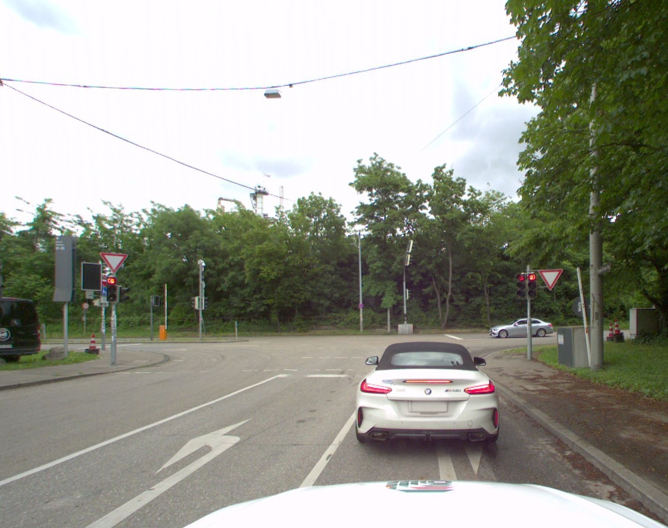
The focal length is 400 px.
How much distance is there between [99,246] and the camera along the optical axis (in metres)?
51.9

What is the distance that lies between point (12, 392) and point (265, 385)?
5776 millimetres

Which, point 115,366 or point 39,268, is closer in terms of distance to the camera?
point 115,366

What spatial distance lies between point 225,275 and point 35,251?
80.6 ft

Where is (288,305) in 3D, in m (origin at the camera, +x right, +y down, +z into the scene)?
(-4.09, 4.02, 40.58)

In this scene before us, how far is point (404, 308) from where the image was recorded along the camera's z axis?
40.8 m

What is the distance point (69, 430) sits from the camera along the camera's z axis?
257 inches

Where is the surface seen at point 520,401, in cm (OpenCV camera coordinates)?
(345, 249, 677)

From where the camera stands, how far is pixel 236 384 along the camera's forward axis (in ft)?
35.2

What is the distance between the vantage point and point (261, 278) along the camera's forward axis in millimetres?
40572

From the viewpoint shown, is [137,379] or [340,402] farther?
[137,379]

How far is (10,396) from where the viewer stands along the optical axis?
10.3 m

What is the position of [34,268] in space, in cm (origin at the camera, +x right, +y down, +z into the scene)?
(-2993, 101, 4900)

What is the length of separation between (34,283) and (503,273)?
4754 centimetres

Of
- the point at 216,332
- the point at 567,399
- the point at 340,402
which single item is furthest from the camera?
the point at 216,332

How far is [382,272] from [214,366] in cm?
2718

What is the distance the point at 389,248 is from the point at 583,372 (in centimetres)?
3241

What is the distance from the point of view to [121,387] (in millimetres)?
11249

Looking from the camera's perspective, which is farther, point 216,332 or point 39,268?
point 39,268

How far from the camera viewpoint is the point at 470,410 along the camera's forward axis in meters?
4.28

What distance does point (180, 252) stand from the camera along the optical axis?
137ft

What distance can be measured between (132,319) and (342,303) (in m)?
20.9

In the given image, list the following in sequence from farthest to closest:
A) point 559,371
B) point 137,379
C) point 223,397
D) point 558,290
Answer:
point 558,290
point 137,379
point 559,371
point 223,397
